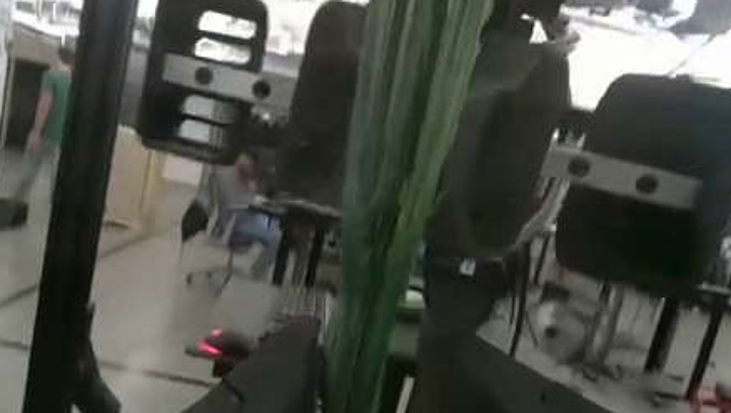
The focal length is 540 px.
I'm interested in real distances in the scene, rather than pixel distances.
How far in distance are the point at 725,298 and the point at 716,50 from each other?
5.820ft

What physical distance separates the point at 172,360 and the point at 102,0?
279.4 cm

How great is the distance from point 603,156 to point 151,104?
149 mm

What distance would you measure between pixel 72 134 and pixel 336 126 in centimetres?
37.0

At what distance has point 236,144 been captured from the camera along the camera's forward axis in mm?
190

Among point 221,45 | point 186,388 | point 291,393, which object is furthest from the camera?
point 186,388

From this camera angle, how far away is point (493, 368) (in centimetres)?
8.0

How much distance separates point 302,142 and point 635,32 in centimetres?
445.3

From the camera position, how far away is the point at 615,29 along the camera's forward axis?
4.054 metres

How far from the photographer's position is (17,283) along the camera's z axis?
3.422 m

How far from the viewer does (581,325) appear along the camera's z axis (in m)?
4.611

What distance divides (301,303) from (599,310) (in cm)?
399.7

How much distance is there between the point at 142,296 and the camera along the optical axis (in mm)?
3767

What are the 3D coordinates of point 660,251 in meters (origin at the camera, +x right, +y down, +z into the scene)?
(0.092, 0.014, 0.177)

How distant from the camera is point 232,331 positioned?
1.039m

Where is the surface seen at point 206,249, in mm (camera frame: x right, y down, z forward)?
(-1287, 350, 4245)

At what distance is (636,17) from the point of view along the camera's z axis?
13.082ft

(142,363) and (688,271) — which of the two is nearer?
(688,271)

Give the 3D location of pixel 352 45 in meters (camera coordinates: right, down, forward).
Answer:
(-0.004, -0.045, 0.157)

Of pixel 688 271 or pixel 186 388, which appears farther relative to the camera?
pixel 186 388

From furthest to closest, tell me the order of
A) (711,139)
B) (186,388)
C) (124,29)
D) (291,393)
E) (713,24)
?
(713,24), (186,388), (124,29), (711,139), (291,393)

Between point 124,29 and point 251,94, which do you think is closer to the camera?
point 251,94

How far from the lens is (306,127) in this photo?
0.529ft
